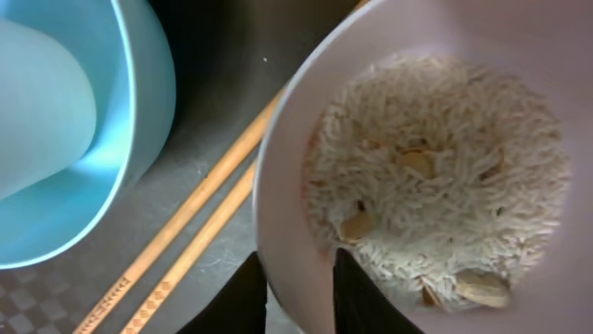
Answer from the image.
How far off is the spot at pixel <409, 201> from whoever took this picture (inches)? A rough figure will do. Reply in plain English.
That's 5 in.

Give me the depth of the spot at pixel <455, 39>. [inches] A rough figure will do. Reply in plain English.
Somewhere near 4 in.

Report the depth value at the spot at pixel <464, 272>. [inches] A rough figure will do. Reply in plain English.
It's about 5 in away.

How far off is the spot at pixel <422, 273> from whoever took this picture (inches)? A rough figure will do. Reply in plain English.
Around 5 in.

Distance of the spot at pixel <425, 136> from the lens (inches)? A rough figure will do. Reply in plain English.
Around 4 in.

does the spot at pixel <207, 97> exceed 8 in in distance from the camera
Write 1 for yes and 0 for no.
0

